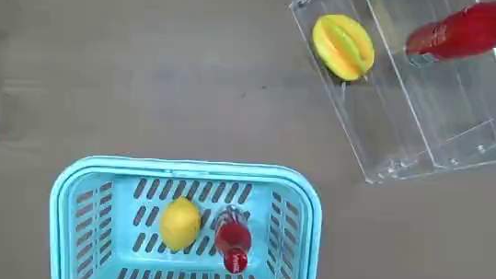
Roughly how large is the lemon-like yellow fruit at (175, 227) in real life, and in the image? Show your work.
Real span ≈ 7.2 cm
Opposite edges: (163, 240), (196, 208)
Span in the image = √((196 - 163)² + (240 - 208)²) = 46 px
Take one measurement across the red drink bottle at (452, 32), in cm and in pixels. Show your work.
Real span ≈ 4.6 cm
Opposite edges: (449, 16), (459, 57)
Span in the image = √((459 - 449)² + (57 - 16)²) = 42 px
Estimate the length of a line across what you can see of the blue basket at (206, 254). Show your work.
Real span ≈ 32.0 cm
Opposite edges: (51, 246), (316, 261)
Span in the image = √((316 - 51)² + (261 - 246)²) = 265 px
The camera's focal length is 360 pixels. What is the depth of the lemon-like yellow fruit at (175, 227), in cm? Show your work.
Depth = focal length · real span / span in the image = 360 · 7.2 / 46 = 56.3 cm
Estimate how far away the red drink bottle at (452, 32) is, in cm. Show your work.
Depth = focal length · real span / span in the image = 360 · 4.6 / 42 = 39.4 cm
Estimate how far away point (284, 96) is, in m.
0.57
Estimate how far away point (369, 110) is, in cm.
57.0
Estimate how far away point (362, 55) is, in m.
0.50
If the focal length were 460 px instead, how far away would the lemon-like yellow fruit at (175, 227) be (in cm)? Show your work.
Depth = focal length · real span / span in the image = 460 · 7.2 / 46 = 72.0 cm
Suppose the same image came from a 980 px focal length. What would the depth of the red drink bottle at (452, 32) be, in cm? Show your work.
Depth = focal length · real span / span in the image = 980 · 4.6 / 42 = 107.3 cm
